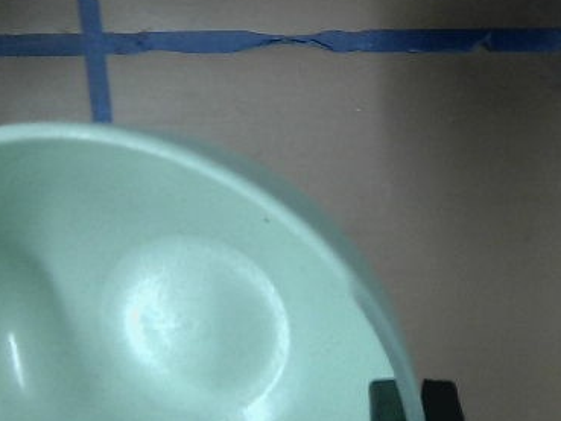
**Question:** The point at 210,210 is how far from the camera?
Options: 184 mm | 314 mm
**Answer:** 184 mm

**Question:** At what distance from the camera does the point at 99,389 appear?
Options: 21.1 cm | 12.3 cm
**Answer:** 21.1 cm

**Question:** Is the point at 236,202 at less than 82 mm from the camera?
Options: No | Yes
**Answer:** No

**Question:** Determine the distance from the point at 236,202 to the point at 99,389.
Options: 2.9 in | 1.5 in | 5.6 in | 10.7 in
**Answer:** 2.9 in

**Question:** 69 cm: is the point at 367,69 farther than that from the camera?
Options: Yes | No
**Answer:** No

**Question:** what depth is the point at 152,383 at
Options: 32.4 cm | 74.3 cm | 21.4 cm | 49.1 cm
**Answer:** 21.4 cm

